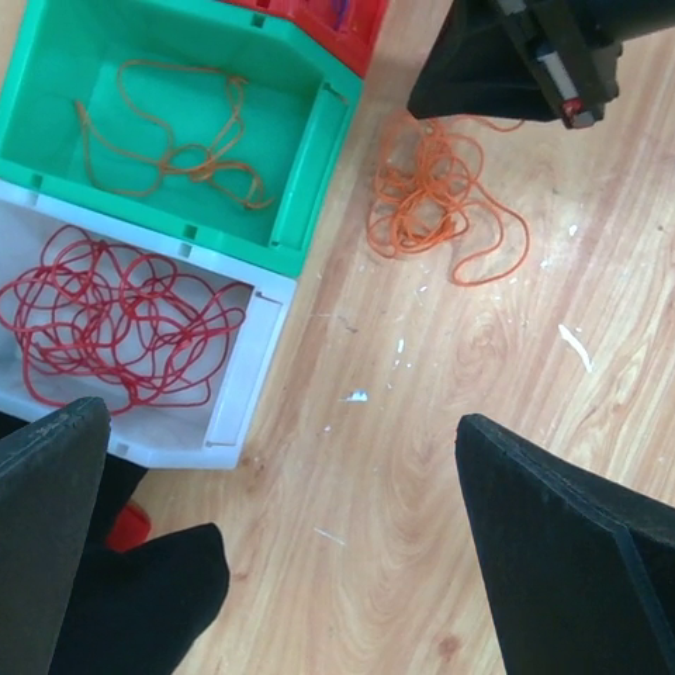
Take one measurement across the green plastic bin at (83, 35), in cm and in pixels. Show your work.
True size ≈ 18.2 cm
Edges: (13, 56), (333, 164)
Apparent size = √((333 - 13)² + (164 - 56)²) = 338 px
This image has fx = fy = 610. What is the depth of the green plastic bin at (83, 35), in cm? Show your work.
Distance from the camera = focal length · true size / apparent size = 610 · 18.2 / 338 = 32.8 cm
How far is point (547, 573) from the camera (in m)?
0.10
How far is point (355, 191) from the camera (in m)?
0.38
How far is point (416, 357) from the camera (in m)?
0.38
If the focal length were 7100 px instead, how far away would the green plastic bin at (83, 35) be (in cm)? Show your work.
Distance from the camera = focal length · true size / apparent size = 7100 · 18.2 / 338 = 382.3 cm
